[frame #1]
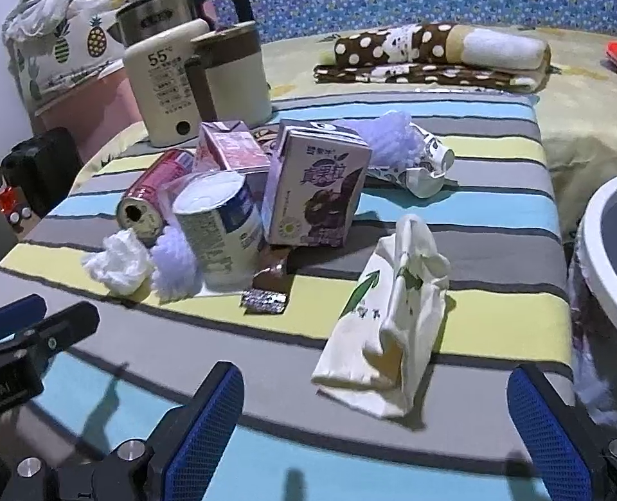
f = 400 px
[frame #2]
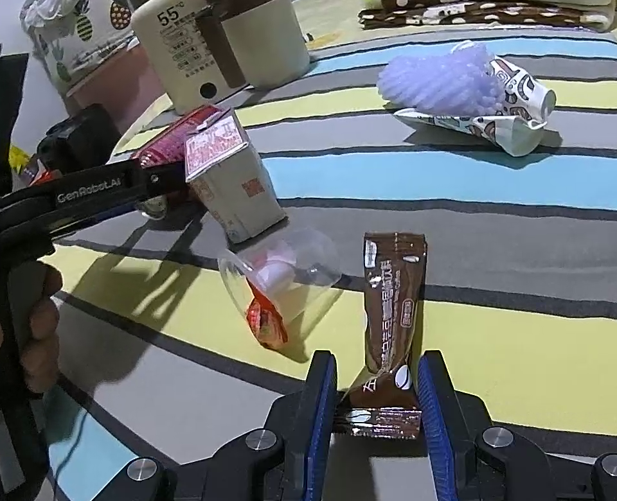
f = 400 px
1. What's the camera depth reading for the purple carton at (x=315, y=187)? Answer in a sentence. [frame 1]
The camera is 23.0 cm from the purple carton at (x=315, y=187).
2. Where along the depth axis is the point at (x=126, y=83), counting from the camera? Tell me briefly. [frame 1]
Depth: 107.4 cm.
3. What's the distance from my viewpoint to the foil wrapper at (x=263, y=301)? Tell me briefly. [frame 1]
About 22.8 cm from the camera.
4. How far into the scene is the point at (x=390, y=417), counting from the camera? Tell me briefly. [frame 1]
15.7 cm from the camera.
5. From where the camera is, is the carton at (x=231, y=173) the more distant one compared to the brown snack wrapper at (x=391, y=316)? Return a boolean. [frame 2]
True
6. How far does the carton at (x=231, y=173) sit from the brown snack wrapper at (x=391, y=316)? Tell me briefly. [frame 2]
About 11.0 cm, straight-line.
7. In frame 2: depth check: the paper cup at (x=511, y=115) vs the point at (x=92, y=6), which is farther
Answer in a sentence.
The farther one is the point at (x=92, y=6).
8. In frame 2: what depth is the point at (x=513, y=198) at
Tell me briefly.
16.8 cm, roughly.
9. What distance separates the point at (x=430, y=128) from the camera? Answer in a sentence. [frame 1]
I'd say 38.2 cm.
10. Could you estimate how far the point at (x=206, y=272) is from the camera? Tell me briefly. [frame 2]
Approximately 21.6 cm.
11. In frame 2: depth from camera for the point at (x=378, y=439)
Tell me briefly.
11.7 cm from the camera.
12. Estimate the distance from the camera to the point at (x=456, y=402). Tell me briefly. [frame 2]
Looks like 8.8 cm.
